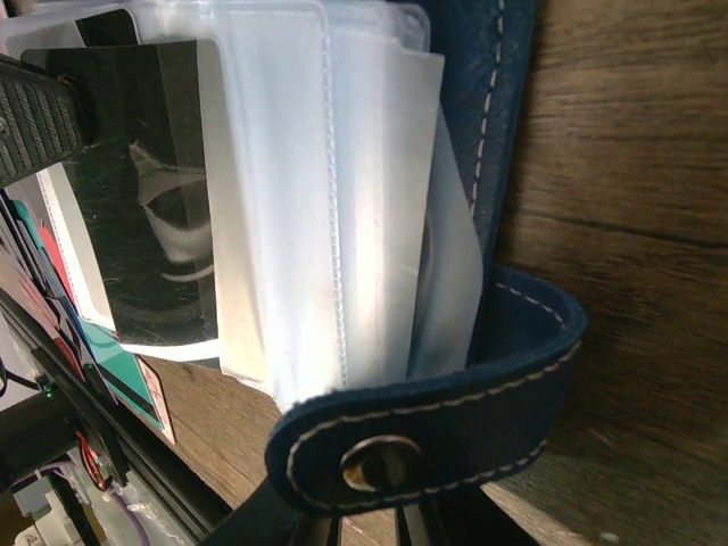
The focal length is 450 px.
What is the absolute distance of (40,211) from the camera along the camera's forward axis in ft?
0.783

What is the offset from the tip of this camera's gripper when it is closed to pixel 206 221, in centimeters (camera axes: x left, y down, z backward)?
(3.9, -4.7, -1.2)

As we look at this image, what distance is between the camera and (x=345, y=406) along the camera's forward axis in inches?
1.98

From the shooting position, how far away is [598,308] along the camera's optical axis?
0.062 meters

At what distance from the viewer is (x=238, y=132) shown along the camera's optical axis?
8.6 cm

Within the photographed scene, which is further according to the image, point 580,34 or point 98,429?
point 98,429

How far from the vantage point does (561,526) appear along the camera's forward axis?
0.082 m

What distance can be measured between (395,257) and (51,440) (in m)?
0.458

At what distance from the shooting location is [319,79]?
2.59 inches

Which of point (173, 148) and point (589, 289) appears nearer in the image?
point (589, 289)

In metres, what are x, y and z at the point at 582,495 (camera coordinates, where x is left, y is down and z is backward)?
(-0.038, 0.039, -0.076)

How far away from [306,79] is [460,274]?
0.126 feet

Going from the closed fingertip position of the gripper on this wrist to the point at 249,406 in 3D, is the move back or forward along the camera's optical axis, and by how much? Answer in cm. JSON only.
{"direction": "forward", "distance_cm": 6.3}

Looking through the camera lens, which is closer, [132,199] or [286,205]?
[286,205]

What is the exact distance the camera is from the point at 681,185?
5.0 centimetres

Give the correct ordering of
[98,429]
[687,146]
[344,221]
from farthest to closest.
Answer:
[98,429] → [344,221] → [687,146]

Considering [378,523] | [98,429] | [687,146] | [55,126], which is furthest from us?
[98,429]

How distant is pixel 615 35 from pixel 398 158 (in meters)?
0.030

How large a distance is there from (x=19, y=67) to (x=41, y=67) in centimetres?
1.5

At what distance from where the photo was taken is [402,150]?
0.213 feet

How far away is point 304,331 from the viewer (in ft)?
0.298

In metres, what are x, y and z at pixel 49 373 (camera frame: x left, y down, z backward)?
(0.310, 0.100, -0.437)

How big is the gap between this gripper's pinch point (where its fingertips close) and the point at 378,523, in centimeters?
5.1

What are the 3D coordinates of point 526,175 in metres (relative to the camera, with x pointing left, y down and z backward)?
(-0.023, -0.014, -0.062)

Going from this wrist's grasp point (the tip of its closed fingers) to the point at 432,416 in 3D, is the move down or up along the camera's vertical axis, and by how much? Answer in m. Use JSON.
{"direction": "up", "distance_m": 0.017}

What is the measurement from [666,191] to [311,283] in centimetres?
5.7
